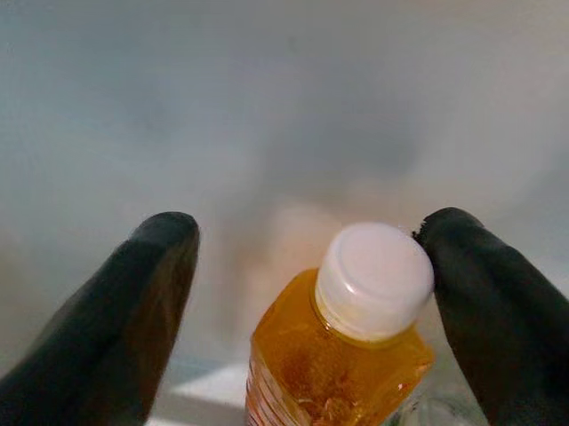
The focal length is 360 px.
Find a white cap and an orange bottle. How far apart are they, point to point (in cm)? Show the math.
White cap: pixel (373, 280), depth: about 8.0 cm
Orange bottle: pixel (343, 363), depth: about 9.0 cm
Gap in the image plane: about 2.4 cm
Depth gap = 9.0 - 8.0 = 1.0 cm
Total distance = sqrt(gap in the image plane^2 + depth gap^2) = sqrt(2.4^2 + 1.0^2) = 2.6 cm
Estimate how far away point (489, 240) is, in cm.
7.7
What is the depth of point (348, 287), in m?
0.082
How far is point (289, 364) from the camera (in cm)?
9.4
